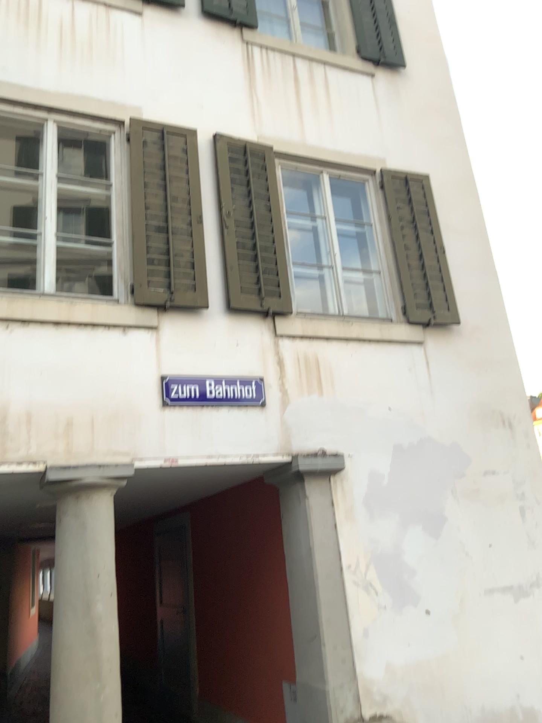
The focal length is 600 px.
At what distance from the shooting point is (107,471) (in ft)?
12.1

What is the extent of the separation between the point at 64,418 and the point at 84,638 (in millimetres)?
1264

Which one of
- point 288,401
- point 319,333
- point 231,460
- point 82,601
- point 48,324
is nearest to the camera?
point 82,601

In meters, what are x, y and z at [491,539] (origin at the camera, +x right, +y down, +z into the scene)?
(1.73, 1.42, 4.75)

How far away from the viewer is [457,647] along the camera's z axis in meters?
4.31

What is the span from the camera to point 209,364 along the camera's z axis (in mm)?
4234

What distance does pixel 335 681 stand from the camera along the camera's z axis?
3838mm

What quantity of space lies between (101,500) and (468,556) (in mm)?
2785

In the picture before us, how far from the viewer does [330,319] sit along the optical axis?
4.84 m

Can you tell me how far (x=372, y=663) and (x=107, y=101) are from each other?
446cm

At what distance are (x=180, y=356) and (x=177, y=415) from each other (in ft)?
1.38

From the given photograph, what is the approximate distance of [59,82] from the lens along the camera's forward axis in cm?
460

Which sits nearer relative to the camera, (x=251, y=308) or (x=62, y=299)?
(x=62, y=299)

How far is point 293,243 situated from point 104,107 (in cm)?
178

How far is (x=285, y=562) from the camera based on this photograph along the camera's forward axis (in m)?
4.53

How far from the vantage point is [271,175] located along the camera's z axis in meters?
5.00

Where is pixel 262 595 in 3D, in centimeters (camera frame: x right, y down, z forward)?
(-8, 186, 474)

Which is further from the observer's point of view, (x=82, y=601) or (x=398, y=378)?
(x=398, y=378)

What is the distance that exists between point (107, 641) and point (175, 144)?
3.50m

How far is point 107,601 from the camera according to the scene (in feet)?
11.4

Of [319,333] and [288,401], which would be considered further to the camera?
[319,333]

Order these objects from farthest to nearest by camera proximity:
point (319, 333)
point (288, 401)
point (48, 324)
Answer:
point (319, 333)
point (288, 401)
point (48, 324)

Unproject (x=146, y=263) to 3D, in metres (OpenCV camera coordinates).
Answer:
(-0.88, -0.68, 4.24)
